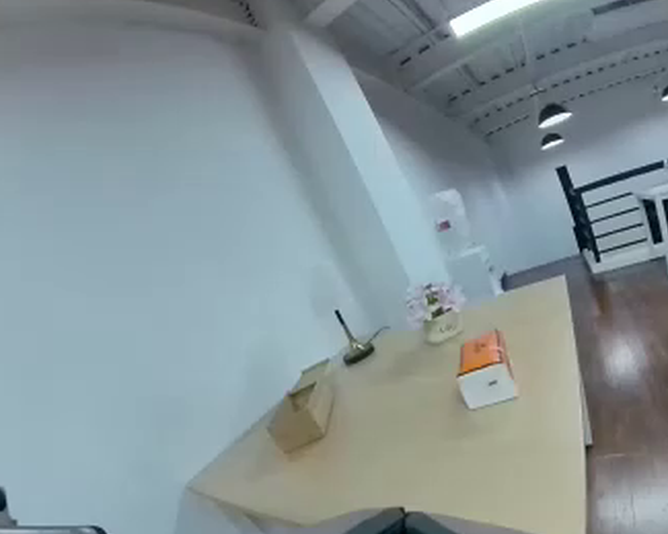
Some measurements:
Say the depth of the surface at column 529, row 93.
a: 4.33 m
b: 6.40 m
c: 2.93 m
d: 9.46 m
a: 4.33 m

the surface at column 570, row 296 or the surface at column 251, row 241 nearer to camera
a: the surface at column 570, row 296
b: the surface at column 251, row 241
b: the surface at column 251, row 241

Let me check the distance from the surface at column 529, row 93 to the surface at column 251, row 241.
a: 2.98 m
b: 5.26 m
c: 9.31 m
b: 5.26 m

How much further from the lens than the surface at column 307, row 87 is the surface at column 488, row 165?
a: 1.58 m
b: 0.74 m
c: 0.35 m
d: 3.38 m
d: 3.38 m

the surface at column 627, row 403 or the surface at column 623, row 469 nearer to camera
a: the surface at column 627, row 403
b: the surface at column 623, row 469
b: the surface at column 623, row 469

The surface at column 623, row 469 to the surface at column 570, row 296, how far?
a: 2.26 m
b: 0.54 m
c: 1.41 m
d: 0.87 m
a: 2.26 m

